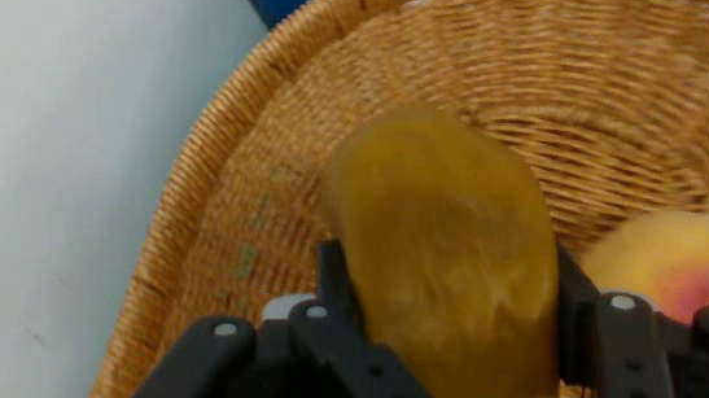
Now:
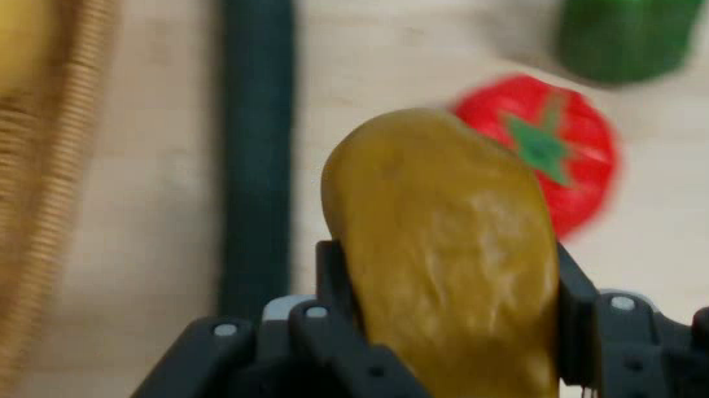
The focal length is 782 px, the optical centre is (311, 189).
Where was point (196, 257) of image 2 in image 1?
out of view
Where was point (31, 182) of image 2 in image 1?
out of view
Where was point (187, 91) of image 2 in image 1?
out of view
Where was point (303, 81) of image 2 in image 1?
out of view
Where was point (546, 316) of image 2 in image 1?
moved
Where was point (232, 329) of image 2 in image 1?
on the gripper
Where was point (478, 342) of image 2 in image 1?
moved
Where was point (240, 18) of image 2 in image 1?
out of view
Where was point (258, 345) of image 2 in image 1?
on the gripper
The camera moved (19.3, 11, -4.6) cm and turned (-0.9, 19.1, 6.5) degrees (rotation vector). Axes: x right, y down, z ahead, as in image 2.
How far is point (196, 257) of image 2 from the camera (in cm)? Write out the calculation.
In image 1: out of view, so can't triangulate
Depth ≈ 35.8 cm
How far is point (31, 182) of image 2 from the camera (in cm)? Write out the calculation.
In image 1: out of view, so can't triangulate
Depth ≈ 35.2 cm
